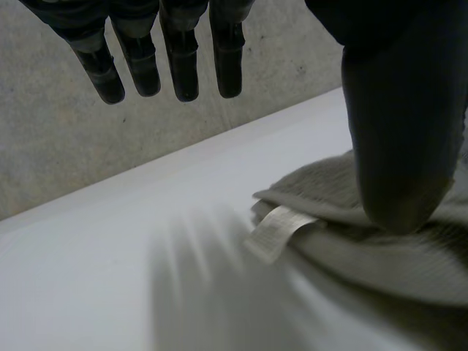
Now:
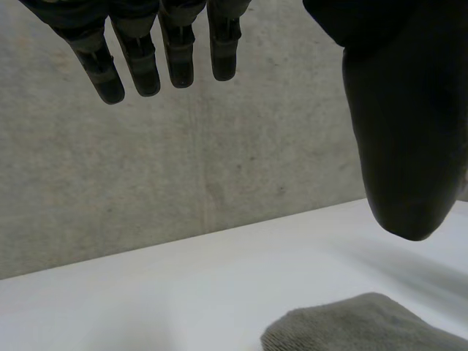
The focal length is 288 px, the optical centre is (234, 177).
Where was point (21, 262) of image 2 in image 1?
[57, 185]
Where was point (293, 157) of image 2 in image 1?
[309, 28]
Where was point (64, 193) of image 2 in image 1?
[75, 109]
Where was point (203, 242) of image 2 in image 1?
[227, 136]
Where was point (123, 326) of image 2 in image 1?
[159, 210]
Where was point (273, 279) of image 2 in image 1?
[305, 148]
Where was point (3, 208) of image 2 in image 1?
[22, 134]
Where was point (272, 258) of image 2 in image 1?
[301, 133]
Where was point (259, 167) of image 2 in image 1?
[272, 47]
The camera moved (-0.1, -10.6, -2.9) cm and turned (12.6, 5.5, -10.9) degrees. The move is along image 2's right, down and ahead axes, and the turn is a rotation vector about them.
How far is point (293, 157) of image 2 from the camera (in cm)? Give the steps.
In image 1: (309, 28)
Lens distortion: small
Without the rotation = (309, 28) rotated by (-12.6, -5.5, 10.9) degrees = (294, 115)
Shift in y = 115 - 157 = -42 px
Pixels from centre = 115 - 177 = -62 px
Depth = (focal length * move down - pixels from centre * move ahead) / shift = (288 * (-10.6) - (-62) * (-2.9)) / (-42) = (-3052.8 - 179.8) / (-42) = -3232.6 / (-42) = 77.0 cm
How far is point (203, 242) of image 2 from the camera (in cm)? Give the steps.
In image 1: (227, 136)
Lens distortion: small
Without the rotation = (227, 136) rotated by (-12.6, -5.5, 10.9) degrees = (201, 196)
Shift in y = 196 - 242 = -46 px
Pixels from centre = 196 - 177 = 19 px
Depth = (focal length * move down - pixels from centre * move ahead) / shift = (288 * (-10.6) - 19 * (-2.9)) / (-46) = (-3052.8 - (-55.1)) / (-46) = -2997.7 / (-46) = 65.2 cm
